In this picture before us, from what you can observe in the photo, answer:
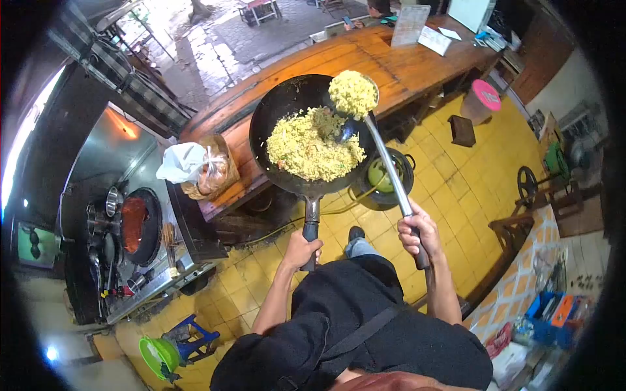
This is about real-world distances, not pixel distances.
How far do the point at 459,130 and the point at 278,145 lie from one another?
1.562m

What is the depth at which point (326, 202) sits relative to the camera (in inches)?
55.87

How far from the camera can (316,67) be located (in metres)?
0.782

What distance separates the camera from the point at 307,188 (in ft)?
1.875

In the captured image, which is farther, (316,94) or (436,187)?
(436,187)

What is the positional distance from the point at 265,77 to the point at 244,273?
1313 millimetres

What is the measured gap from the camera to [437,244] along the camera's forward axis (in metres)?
0.319

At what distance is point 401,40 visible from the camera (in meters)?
0.725

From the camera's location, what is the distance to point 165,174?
52.4 cm

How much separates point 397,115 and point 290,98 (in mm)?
797

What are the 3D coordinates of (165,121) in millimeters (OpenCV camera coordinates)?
(-684, -342, 731)

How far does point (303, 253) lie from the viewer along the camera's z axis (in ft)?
1.469

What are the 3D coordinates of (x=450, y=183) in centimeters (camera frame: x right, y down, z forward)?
(110.8, -7.8, 128.4)

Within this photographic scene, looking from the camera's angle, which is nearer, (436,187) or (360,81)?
(360,81)

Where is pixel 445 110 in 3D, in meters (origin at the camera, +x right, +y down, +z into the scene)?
(1.193, -0.722, 1.352)

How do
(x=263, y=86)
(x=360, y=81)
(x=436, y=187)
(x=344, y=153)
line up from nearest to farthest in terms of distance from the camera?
(x=360, y=81), (x=344, y=153), (x=263, y=86), (x=436, y=187)

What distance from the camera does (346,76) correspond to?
45.8 centimetres

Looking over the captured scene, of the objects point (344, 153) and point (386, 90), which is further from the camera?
point (386, 90)

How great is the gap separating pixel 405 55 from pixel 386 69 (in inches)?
7.19

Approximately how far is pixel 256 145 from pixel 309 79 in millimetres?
258

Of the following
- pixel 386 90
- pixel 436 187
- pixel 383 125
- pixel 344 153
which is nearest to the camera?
pixel 344 153

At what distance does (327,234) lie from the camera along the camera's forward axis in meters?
1.388

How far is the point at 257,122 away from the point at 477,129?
68.91 inches
